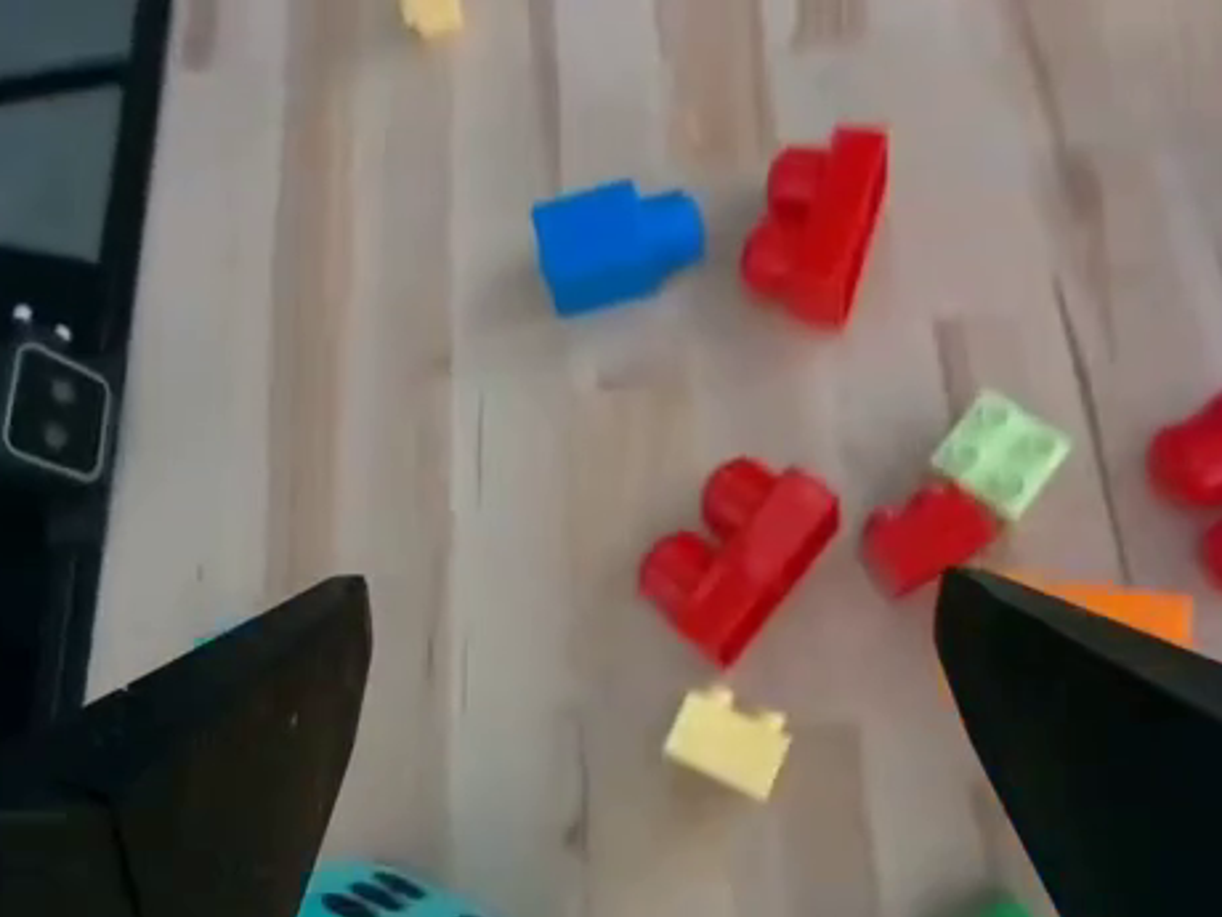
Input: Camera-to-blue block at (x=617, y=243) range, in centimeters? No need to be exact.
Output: 30 centimeters
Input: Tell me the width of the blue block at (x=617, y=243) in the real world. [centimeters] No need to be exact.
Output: 4 centimeters
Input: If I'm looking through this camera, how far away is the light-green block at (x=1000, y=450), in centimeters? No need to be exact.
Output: 27 centimeters
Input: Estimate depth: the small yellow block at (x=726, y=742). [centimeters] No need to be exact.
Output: 25 centimeters
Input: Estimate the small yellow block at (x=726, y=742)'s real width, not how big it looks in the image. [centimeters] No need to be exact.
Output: 2 centimeters
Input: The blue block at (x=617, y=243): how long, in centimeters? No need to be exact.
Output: 6 centimeters
